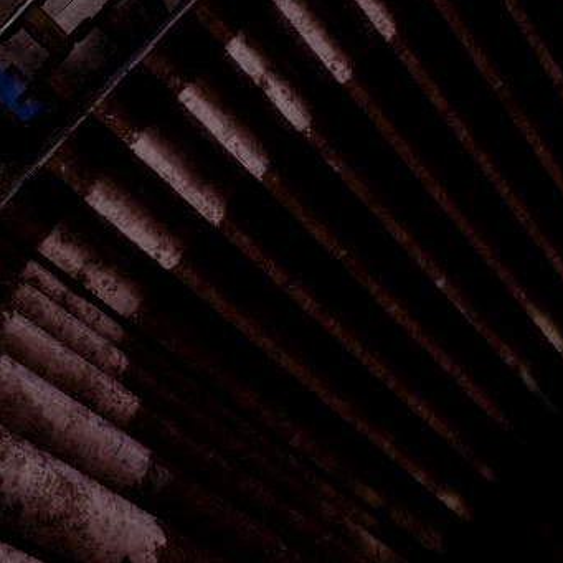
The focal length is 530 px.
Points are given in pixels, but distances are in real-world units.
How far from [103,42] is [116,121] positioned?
3.29 metres

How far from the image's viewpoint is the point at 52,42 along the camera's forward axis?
5189mm

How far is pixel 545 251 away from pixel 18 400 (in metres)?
4.96

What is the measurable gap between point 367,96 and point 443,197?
1193 millimetres

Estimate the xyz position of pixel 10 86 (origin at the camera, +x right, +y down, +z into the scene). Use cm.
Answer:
(-2855, -2057, 5149)

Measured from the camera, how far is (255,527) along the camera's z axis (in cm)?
304

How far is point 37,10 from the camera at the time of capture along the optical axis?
5.06m

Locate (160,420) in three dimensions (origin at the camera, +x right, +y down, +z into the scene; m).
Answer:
(-0.73, 0.81, 3.18)

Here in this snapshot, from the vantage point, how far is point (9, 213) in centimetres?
352

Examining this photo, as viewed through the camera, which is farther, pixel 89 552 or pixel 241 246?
pixel 241 246

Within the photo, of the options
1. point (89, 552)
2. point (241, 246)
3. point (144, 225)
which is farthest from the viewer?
point (241, 246)

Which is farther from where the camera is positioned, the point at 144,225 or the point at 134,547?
the point at 144,225

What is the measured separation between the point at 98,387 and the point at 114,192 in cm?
155

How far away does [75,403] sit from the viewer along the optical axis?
8.15ft

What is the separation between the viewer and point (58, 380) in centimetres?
275

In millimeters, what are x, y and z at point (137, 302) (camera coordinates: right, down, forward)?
(-1151, 152, 4123)

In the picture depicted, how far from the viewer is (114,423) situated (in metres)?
2.93

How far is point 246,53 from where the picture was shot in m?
3.75

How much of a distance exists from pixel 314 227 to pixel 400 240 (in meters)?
0.85

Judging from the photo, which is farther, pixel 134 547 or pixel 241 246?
pixel 241 246

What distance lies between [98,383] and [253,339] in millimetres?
1814

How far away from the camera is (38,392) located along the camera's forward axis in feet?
7.60

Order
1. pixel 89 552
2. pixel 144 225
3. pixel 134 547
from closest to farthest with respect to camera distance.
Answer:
1. pixel 89 552
2. pixel 134 547
3. pixel 144 225
